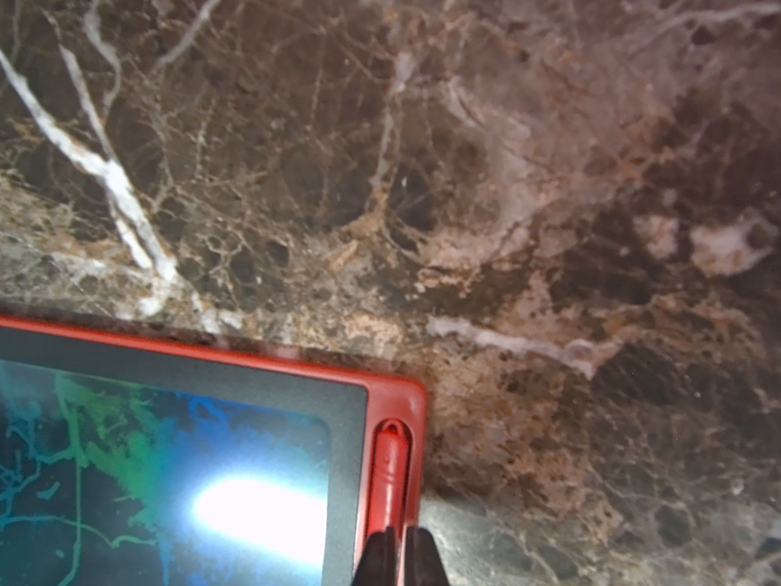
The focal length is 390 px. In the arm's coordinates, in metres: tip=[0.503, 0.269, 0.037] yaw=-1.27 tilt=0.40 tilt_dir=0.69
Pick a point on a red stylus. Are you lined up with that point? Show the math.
Red stylus: at (388, 472)
Going straight down, the gripper lands at: (405, 514)
Error right in the picture ≈ -0.004 m
Error up in the picture ≈ 0.014 m
Picture right, in the arm's axes = (cos(yaw), sin(yaw)) = (cos(-1.27), sin(-1.27)) = (0.296, -0.955)
Picture up, in the arm's axes = (-sin(yaw), cos(yaw)) = (0.955, 0.296)
Move = error right × picture right + error up × picture up = -0.004 × (0.296, -0.955) + 0.014 × (0.955, 0.296) = (0.012, 0.008) m
New position = tip + move = (0.503, 0.269) + (0.012, 0.008) = (0.515, 0.277) m
Distance to move = √(0.012² + 0.008²) = 0.014 m
Lined up (within 0.02 m)? 0.014 < 0.02, so yes
